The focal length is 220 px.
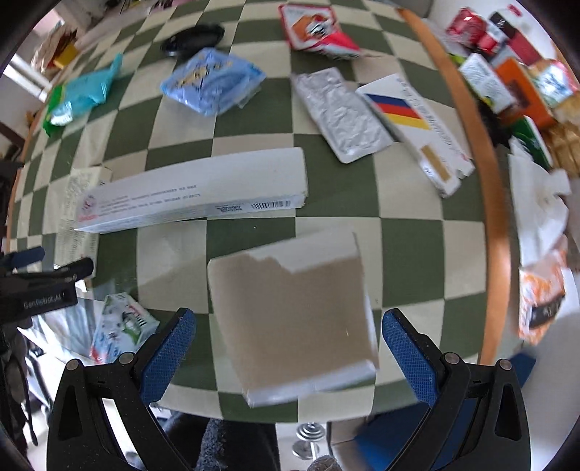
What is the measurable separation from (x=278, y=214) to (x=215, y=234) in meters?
0.051

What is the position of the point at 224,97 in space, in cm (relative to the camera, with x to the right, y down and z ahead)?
(-5.7, -13.4, 16.2)

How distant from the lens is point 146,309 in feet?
0.527

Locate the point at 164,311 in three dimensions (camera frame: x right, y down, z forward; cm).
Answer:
(-10.5, 5.5, 16.2)

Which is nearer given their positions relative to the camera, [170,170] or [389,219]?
[170,170]

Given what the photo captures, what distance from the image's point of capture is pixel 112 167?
0.167 metres

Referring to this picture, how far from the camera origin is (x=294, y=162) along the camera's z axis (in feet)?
0.482

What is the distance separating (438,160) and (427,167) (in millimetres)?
21

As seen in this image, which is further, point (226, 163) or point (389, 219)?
point (389, 219)

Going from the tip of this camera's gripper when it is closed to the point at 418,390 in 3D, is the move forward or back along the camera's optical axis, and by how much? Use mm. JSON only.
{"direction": "back", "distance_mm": 63}

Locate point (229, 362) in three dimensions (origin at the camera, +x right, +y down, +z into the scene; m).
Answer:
(-0.048, 0.095, 0.159)

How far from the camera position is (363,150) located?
0.172 m

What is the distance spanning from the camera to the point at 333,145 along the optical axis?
172 mm

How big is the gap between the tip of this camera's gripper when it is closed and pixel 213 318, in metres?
0.071

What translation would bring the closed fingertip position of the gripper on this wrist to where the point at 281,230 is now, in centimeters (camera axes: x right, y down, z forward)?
(-0.7, -4.8, 3.8)

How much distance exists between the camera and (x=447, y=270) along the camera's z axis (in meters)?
0.167

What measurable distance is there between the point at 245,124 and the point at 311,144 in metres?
0.061

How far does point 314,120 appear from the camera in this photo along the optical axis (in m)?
0.174

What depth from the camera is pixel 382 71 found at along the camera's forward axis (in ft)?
0.594

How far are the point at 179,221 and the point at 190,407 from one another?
0.173m

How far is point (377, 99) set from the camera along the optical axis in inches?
6.90

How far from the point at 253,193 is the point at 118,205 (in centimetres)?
11.9

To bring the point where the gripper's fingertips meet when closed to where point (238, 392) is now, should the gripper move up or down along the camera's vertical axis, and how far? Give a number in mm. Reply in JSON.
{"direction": "down", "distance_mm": 88}

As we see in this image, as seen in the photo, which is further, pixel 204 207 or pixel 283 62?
pixel 283 62

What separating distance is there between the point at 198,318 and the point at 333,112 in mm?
213
